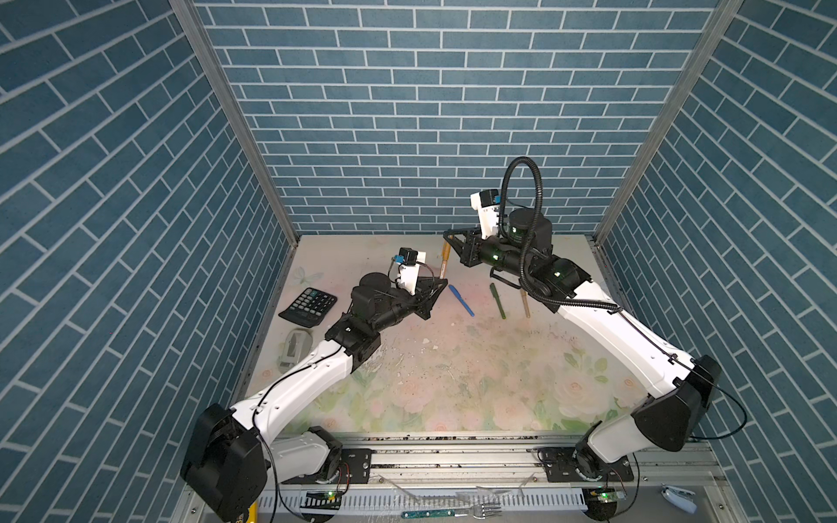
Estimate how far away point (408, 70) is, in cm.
81.4
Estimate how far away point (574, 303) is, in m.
0.495
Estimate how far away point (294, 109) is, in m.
0.894
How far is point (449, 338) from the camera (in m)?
0.970
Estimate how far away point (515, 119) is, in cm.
92.6
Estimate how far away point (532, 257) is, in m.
0.520
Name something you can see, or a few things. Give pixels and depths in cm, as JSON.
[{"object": "green pen", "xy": [501, 307], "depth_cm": 103.5}, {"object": "blue pen cap", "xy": [454, 290], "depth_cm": 107.8}, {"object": "black calculator", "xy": [309, 309], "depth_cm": 100.6}]
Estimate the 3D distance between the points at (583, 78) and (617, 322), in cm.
69.0
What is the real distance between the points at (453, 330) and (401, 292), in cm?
38.1
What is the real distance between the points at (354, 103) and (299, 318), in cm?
64.4
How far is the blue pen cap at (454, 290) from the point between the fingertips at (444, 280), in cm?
35.1
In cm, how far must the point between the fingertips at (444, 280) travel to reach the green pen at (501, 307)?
37.1
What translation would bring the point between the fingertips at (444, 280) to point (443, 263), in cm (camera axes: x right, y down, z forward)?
-0.4, -3.8, -2.4
